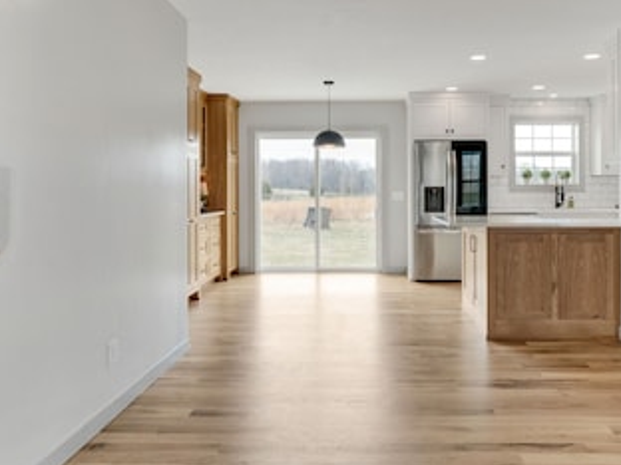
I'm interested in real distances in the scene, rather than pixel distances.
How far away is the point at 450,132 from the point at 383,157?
1.25m

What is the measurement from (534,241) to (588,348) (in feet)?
2.90

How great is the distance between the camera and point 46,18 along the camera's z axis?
2723mm

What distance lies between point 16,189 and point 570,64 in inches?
211

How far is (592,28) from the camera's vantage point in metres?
4.84

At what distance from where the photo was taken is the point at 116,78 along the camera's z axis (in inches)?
136

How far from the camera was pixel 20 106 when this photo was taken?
254cm

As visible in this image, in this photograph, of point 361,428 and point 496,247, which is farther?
point 496,247

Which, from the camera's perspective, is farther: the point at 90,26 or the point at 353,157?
the point at 353,157

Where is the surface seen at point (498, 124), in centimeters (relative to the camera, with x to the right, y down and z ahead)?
(239, -138, 821)

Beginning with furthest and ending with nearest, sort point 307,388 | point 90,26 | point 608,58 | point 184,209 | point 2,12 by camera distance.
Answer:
point 608,58
point 184,209
point 307,388
point 90,26
point 2,12

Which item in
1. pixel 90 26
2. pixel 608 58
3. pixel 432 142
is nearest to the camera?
pixel 90 26

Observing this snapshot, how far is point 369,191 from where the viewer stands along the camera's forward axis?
9149 mm

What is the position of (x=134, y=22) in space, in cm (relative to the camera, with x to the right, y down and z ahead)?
(-96, -116, 371)

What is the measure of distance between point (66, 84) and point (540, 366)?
3.26 metres

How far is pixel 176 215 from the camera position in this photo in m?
4.46

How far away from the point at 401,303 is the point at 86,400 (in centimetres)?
405

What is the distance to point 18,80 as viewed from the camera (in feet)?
8.26

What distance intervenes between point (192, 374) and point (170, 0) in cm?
234

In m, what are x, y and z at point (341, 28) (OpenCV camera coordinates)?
(0.24, -1.54, 4.96)

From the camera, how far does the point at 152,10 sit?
3976mm

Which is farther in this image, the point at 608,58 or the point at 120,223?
the point at 608,58

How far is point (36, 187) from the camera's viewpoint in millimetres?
2667
